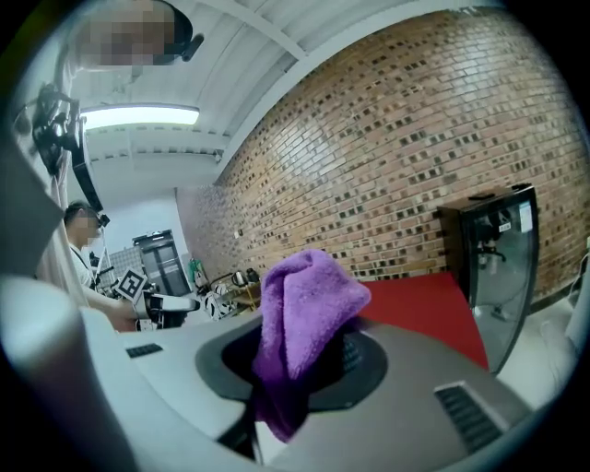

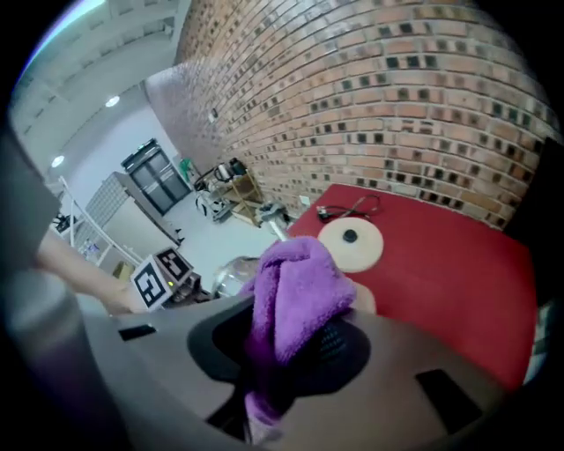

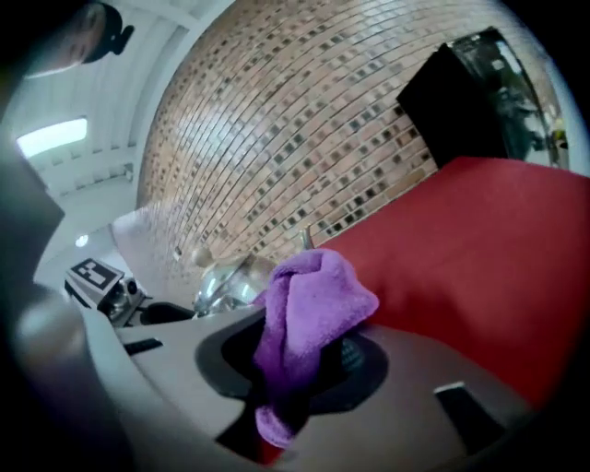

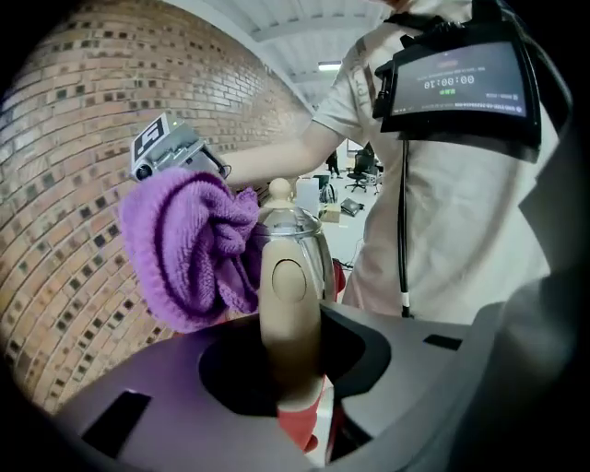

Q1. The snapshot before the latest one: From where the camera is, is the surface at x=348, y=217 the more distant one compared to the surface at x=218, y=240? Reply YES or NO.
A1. NO

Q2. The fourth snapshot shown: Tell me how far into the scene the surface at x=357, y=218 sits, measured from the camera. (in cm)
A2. about 256.3 cm

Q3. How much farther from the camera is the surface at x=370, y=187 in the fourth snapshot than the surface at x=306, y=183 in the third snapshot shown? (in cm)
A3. 306.9 cm

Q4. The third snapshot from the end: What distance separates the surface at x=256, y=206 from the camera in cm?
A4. about 181.2 cm

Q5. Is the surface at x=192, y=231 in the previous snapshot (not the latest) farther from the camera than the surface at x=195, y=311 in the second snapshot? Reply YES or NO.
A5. YES

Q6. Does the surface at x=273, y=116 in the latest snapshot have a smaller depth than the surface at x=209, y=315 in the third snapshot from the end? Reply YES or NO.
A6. NO

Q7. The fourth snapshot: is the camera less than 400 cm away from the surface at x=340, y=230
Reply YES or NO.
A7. YES

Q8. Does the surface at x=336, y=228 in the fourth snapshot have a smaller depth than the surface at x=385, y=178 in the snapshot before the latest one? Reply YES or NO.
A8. NO

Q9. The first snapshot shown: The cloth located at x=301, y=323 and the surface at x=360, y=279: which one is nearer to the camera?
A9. the cloth located at x=301, y=323

